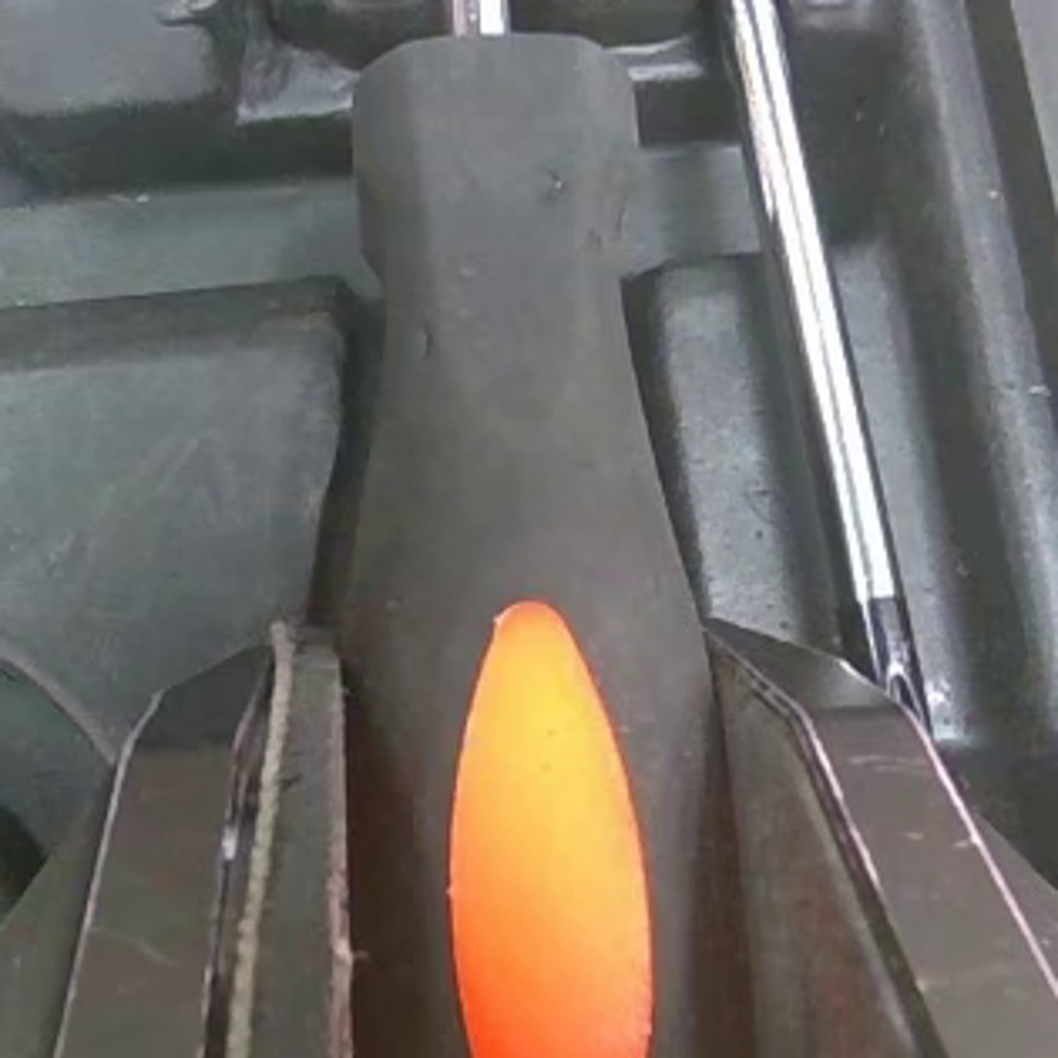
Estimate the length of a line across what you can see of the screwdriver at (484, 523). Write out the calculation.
True span: about 2.1 cm
Opposite edges: (353, 528), (665, 517)
Span in pixels = sqrt((665 - 353)^2 + (528 - 517)^2) = 312 px
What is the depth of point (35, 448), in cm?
10.6
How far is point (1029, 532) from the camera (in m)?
0.11
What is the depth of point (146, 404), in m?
0.11
